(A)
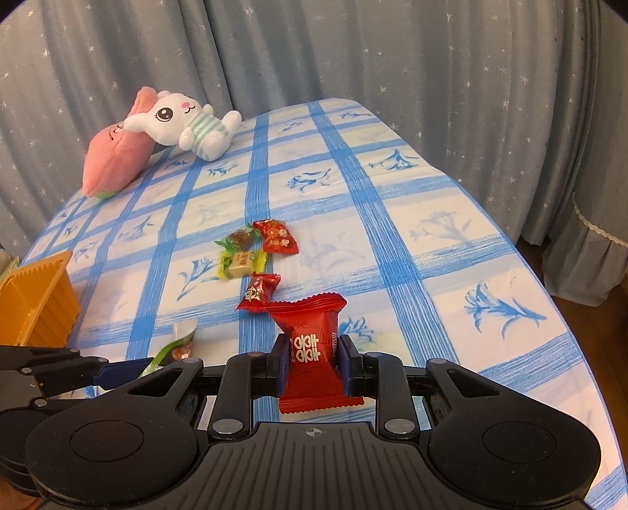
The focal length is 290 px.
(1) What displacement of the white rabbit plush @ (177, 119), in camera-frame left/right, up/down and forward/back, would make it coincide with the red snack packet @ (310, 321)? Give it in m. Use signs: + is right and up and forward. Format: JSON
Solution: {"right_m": 0.217, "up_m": -0.268, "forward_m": -0.253}
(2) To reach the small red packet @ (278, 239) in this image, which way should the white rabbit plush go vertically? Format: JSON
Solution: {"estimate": "down"}
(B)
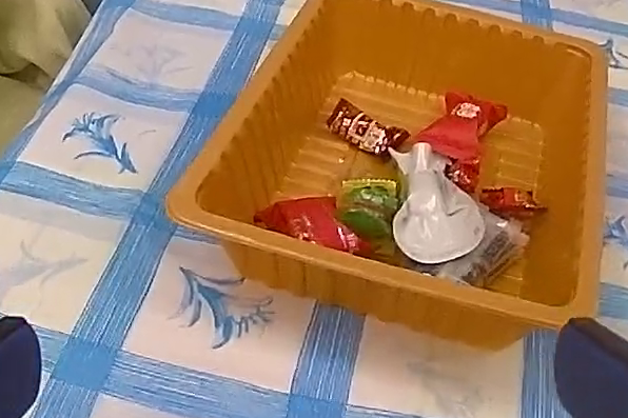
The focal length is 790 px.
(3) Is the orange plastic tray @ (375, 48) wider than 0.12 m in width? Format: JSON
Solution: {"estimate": true}
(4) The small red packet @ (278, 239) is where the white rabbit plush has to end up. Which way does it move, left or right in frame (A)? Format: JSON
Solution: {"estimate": "right"}
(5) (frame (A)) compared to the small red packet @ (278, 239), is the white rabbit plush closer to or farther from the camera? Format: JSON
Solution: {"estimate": "farther"}
